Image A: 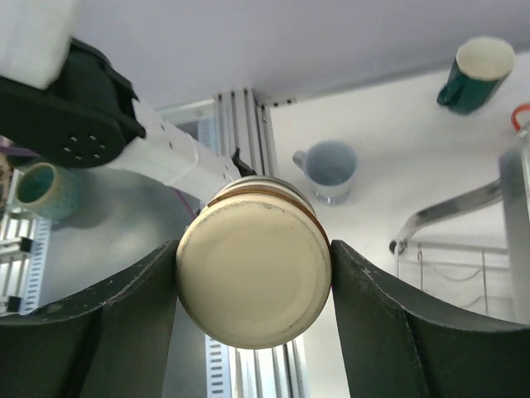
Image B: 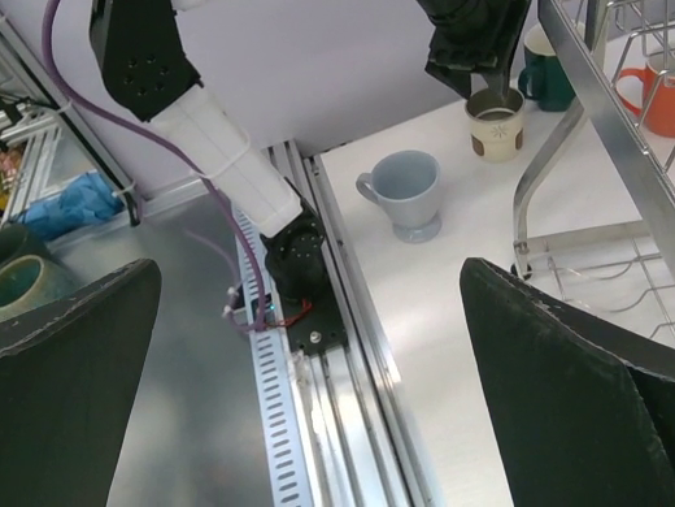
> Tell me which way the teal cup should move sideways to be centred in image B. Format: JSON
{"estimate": "left"}
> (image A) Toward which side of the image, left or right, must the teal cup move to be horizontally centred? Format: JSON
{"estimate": "right"}
